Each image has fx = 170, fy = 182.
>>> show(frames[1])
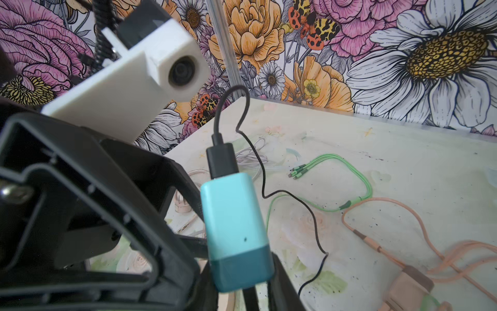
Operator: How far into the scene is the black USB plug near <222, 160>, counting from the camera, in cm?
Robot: 8.9cm.
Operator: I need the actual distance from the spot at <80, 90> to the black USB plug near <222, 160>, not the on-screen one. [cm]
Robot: 8.3cm.
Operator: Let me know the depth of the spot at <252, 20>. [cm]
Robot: 58.5cm.
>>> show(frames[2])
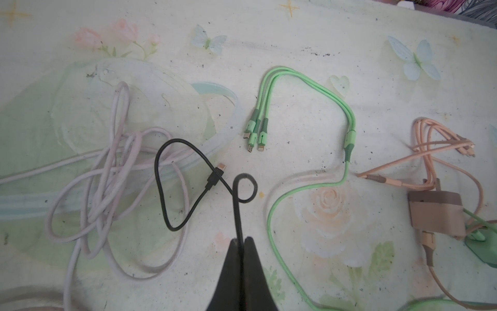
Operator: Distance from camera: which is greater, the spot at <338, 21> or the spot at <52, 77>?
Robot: The spot at <338, 21>.
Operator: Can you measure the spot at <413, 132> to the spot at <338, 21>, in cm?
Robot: 20.3cm.
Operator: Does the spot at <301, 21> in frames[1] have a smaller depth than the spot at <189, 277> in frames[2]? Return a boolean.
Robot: False
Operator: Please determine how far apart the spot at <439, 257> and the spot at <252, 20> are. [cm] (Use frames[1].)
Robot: 71.3cm.
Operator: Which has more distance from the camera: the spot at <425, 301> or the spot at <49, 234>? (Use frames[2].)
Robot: The spot at <425, 301>.
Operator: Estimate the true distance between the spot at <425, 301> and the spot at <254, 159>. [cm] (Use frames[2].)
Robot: 26.3cm.
